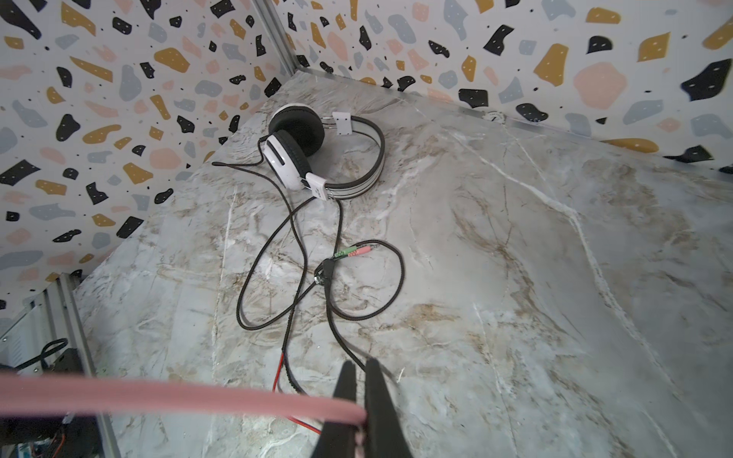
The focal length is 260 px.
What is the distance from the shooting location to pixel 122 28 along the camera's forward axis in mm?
493

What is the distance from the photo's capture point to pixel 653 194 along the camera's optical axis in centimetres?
31.6

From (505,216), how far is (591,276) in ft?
0.363

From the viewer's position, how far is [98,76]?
496 millimetres

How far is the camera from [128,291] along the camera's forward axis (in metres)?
0.487

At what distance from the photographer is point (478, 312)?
30.7 cm

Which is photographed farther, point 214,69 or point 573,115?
point 214,69

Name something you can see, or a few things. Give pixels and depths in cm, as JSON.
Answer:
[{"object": "white headphones", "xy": [317, 158], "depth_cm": 51.6}]

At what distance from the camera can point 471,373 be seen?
28.1 centimetres

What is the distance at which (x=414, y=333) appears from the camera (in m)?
0.315

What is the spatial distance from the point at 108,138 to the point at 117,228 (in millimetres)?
199

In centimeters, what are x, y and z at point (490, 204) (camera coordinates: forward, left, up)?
(36.8, -18.6, 3.0)

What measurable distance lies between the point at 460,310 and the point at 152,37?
2.457ft

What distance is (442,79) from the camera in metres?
0.491

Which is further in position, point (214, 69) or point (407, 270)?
point (214, 69)

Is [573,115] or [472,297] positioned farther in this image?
[573,115]

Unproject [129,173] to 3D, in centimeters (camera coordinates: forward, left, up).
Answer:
(58.7, 53.0, 11.4)

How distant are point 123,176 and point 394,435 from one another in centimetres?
77.0
